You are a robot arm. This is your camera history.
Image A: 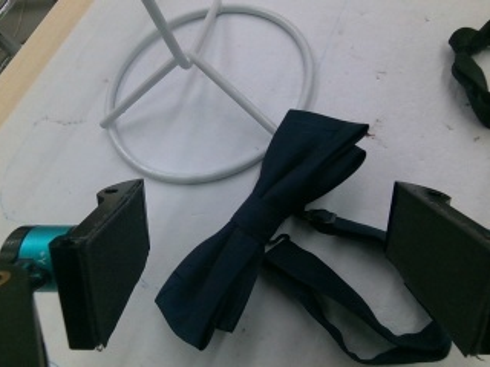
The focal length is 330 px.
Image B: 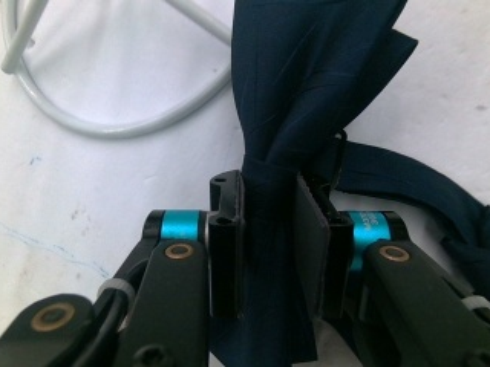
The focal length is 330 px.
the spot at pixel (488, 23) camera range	4.1 inches.
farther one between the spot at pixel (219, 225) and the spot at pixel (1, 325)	The spot at pixel (1, 325).
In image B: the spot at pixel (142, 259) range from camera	2.9 inches.
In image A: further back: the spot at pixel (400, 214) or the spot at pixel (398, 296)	The spot at pixel (398, 296).
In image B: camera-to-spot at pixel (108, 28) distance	5.6 inches.
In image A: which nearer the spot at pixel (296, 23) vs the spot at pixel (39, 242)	The spot at pixel (39, 242).
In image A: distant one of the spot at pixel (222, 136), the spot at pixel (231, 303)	The spot at pixel (222, 136).
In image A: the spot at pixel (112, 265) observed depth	3.1 inches.
